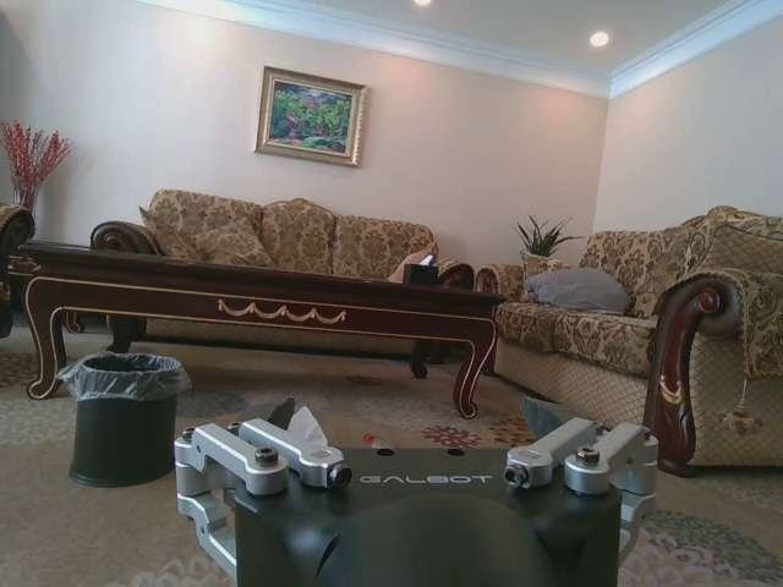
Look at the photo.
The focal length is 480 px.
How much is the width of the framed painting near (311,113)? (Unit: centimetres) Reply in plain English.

Width-wise, the framed painting near (311,113) comes in at 77.7cm.

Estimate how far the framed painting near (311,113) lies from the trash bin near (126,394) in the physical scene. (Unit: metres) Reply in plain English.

The distance from the trash bin near (126,394) to the framed painting near (311,113) is 3.138m.

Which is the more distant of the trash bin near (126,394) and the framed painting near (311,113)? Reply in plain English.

As for the trash bin near (126,394) and the framed painting near (311,113), the farther away is the framed painting.

